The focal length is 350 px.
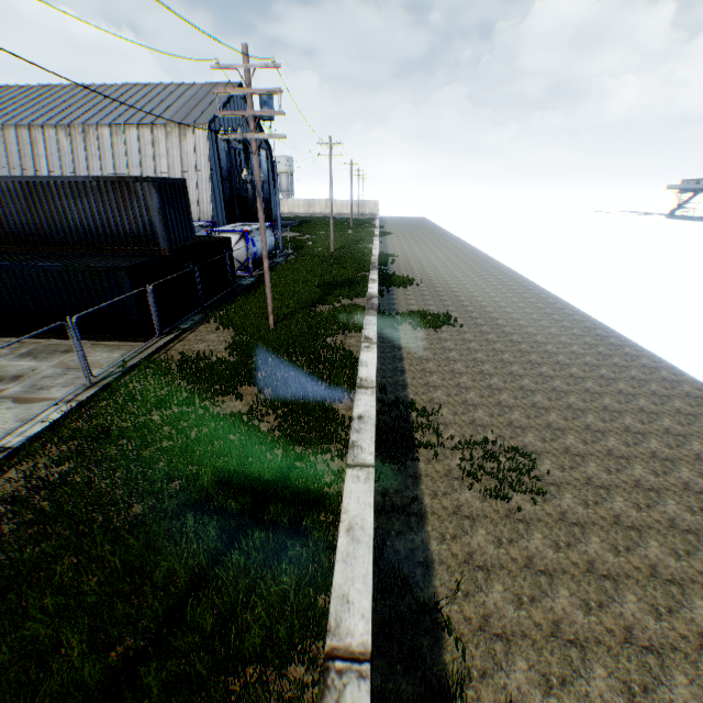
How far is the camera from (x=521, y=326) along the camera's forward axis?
53.7ft

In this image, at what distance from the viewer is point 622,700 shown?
4.37 m

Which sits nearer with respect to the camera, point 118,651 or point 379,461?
point 118,651

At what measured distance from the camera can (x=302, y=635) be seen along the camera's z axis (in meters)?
4.68

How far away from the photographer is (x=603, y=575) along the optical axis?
19.0 ft

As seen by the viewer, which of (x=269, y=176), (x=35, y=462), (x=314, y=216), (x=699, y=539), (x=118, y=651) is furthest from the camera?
(x=314, y=216)

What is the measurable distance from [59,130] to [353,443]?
5039cm

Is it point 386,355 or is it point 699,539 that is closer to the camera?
point 699,539

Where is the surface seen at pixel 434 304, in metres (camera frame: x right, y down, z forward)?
(4.58, -2.58, 19.42)

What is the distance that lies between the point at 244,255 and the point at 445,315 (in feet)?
50.2

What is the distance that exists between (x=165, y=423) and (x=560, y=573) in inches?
361

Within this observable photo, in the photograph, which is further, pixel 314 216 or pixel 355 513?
pixel 314 216

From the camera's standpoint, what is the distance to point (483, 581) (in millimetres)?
5684

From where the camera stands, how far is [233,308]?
1778 centimetres

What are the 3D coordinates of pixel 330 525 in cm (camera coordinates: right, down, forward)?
(-37, 301, 607)

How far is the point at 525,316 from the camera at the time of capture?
1766cm

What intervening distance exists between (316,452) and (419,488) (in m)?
2.45

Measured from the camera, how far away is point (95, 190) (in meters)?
14.2

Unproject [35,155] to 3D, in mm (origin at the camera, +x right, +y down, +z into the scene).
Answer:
(-32961, -20465, 36688)

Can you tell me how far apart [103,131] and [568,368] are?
46.4m

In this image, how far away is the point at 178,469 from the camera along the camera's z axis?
7.72 meters

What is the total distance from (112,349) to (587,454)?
51.6ft

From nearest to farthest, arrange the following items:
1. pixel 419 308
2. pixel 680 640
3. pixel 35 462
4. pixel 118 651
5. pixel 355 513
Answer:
pixel 355 513 → pixel 118 651 → pixel 680 640 → pixel 35 462 → pixel 419 308
